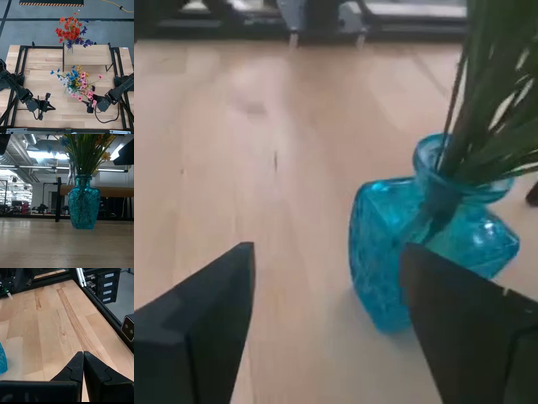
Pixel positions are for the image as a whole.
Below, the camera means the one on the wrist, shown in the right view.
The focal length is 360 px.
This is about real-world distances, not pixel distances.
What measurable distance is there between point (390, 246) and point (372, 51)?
446mm

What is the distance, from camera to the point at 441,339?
0.281 ft

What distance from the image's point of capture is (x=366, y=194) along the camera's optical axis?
0.674 ft

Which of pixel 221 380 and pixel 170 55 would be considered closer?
pixel 221 380

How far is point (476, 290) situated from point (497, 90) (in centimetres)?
9.0

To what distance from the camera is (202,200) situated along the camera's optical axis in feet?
0.986

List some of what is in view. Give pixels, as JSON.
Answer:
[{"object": "vase", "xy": [433, 243]}]

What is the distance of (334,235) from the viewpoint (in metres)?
0.299

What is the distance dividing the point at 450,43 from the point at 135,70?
49.9 cm

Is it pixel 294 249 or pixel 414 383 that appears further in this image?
pixel 294 249

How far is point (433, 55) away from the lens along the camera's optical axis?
1.928 ft

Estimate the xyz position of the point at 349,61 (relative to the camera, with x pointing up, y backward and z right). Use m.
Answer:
(0.205, -0.532, 0.019)

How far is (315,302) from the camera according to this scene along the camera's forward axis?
25.2 centimetres

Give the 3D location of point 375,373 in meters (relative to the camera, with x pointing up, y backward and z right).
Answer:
(-0.105, -0.225, 0.024)

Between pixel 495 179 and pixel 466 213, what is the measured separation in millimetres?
27

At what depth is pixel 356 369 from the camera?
0.225 meters

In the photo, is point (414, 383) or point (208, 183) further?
point (208, 183)

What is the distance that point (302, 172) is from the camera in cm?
34.7
